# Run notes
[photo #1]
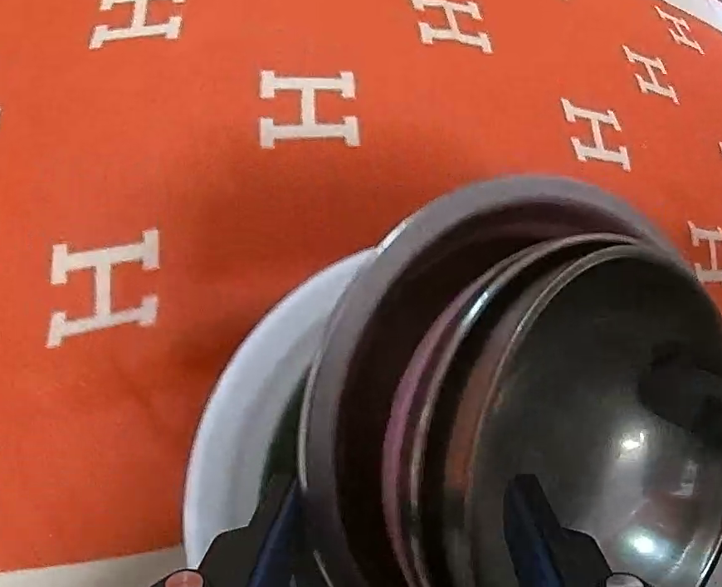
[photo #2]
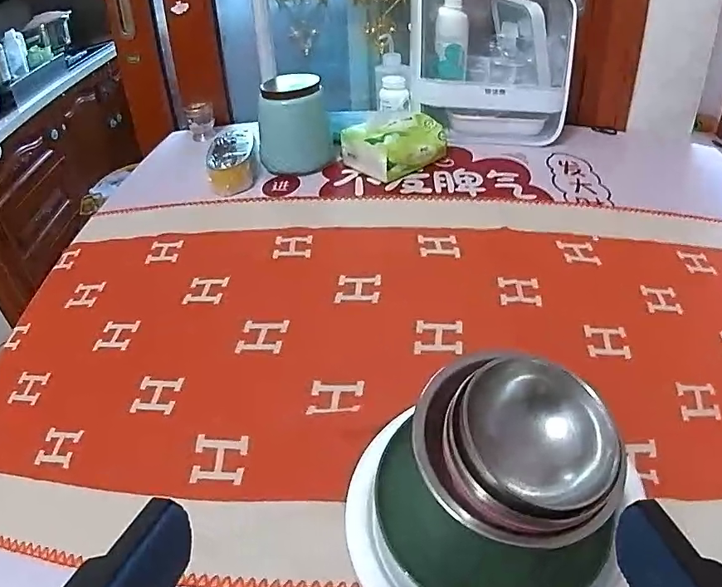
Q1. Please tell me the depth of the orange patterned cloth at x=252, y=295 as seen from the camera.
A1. about 21.8 in

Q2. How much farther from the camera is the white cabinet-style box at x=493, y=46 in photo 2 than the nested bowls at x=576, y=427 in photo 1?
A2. 24.0 in

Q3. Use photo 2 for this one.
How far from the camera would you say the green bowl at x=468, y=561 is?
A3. about 10.7 in

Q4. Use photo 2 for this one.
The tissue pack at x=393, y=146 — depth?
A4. about 27.7 in

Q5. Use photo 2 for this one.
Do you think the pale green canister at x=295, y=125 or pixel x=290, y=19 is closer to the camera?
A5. the pale green canister at x=295, y=125

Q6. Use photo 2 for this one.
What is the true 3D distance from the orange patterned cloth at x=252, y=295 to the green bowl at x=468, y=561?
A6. about 14.6 in

